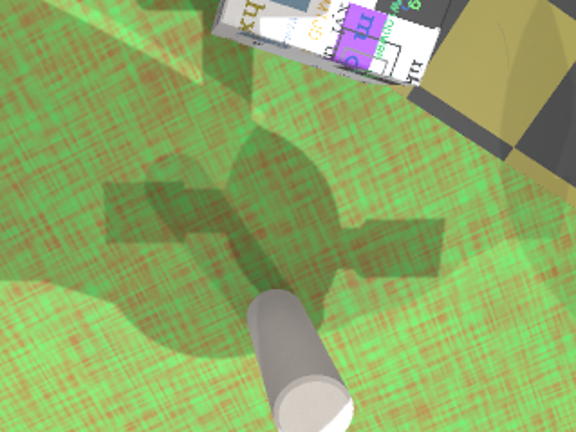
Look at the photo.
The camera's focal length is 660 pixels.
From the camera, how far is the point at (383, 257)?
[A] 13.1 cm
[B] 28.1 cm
B
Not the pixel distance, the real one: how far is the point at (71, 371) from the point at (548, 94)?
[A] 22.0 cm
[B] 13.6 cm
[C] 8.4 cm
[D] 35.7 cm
A
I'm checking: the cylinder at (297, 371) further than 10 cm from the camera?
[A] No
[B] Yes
B
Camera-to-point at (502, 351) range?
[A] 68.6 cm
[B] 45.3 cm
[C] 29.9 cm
C
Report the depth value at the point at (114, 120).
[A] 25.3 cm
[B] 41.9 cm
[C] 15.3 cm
A
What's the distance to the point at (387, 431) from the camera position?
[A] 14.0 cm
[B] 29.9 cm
B
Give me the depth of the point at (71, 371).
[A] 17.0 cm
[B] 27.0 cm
B
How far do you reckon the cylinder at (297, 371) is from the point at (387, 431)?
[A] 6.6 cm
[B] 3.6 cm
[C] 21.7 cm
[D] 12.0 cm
D
